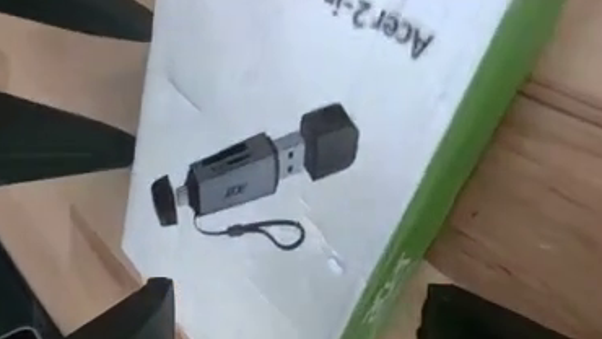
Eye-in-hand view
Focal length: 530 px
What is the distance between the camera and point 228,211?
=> approximately 127 millimetres
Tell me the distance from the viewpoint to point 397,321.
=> approximately 115 millimetres
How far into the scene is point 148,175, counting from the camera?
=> approximately 146 millimetres
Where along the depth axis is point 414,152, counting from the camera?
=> approximately 92 millimetres
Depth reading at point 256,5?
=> approximately 110 millimetres
